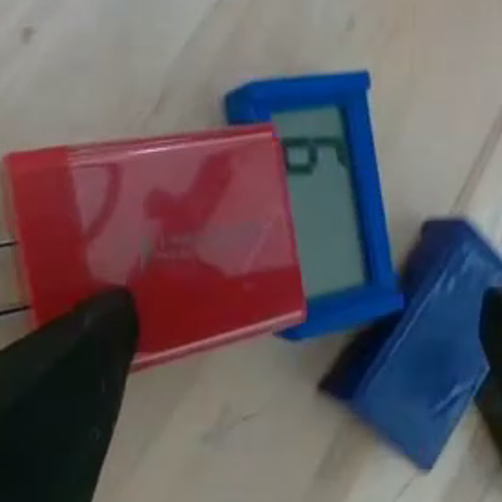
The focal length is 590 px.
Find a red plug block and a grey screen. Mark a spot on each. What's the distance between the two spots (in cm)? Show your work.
Red plug block: at (156, 243), depth ≈ 10.2 cm
Grey screen: at (320, 199), depth ≈ 14.0 cm
Offset in the image plane ≈ 3.4 cm
Depth offset = 14.0 − 10.2 = 3.8 cm
Distance = √(offset in the image plane² + depth offset²) = √(3.4² + 3.8²) = 5.1 cm
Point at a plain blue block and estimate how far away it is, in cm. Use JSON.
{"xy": [417, 340], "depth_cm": 15.2}
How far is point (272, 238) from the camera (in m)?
0.111
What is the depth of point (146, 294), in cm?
10.3
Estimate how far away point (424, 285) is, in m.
0.151
